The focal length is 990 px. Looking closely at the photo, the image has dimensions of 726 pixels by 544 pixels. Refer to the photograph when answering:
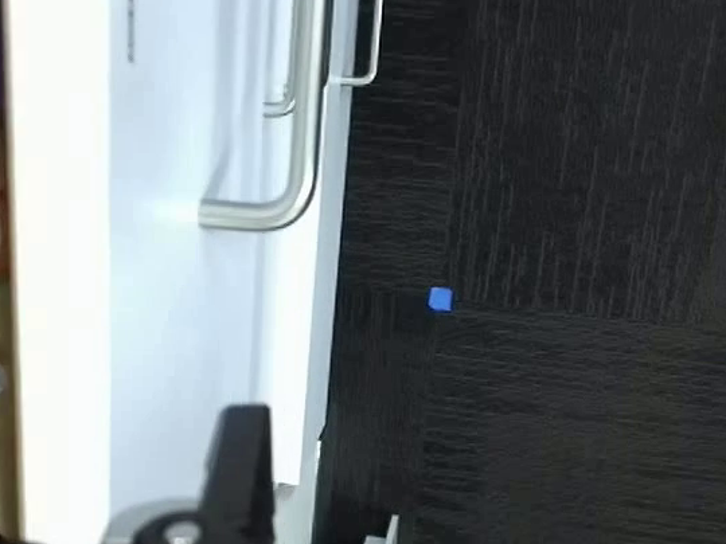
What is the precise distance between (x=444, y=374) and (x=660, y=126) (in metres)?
0.329

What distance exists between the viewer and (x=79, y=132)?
7.20 inches

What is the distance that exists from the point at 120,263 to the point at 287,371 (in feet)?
1.935

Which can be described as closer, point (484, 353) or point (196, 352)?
point (196, 352)

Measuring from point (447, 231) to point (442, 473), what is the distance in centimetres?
26.9

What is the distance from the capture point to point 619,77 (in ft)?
3.164

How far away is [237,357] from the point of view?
0.320 metres

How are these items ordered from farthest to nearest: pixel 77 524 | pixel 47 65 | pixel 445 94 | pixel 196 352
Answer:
pixel 445 94 > pixel 196 352 > pixel 77 524 > pixel 47 65

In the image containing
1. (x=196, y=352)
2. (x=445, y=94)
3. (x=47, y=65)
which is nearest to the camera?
(x=47, y=65)

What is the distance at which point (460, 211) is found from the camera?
1.007 m

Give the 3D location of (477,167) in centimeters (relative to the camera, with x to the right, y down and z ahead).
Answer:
(11.5, -10.3, 99.6)

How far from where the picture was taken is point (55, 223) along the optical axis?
187mm

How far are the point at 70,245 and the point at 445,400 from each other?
0.887 m

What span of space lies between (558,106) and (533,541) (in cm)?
47.0

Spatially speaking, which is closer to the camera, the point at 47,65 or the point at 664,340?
the point at 47,65

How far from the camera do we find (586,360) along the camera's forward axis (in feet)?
3.363

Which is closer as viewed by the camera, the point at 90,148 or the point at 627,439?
the point at 90,148

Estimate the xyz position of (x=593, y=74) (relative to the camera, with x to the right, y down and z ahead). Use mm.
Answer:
(221, -189, 966)

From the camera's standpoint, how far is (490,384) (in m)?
1.042

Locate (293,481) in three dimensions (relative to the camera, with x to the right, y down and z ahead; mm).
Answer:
(-58, 176, 812)

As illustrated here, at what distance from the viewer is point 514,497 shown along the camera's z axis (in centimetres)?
106.5

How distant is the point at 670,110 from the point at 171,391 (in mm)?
820

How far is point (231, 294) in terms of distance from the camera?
30.0 cm
